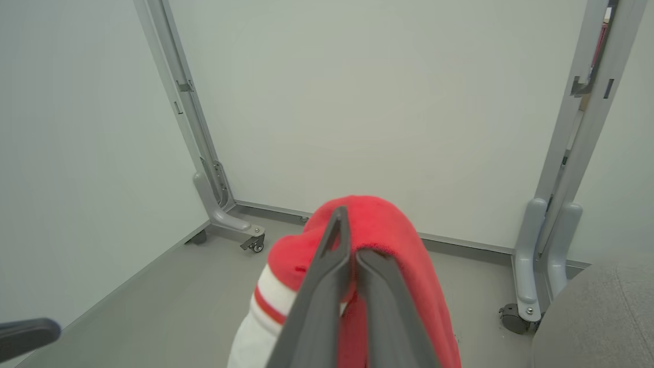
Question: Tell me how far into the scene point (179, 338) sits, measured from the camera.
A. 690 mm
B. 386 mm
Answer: A. 690 mm

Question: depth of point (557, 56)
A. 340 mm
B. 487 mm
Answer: B. 487 mm

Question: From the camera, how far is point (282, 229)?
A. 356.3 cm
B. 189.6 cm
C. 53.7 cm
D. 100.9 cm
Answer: D. 100.9 cm

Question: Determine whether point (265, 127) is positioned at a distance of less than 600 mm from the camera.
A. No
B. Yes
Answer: A. No

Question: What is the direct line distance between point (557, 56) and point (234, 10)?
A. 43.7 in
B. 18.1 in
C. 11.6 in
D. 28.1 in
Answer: D. 28.1 in

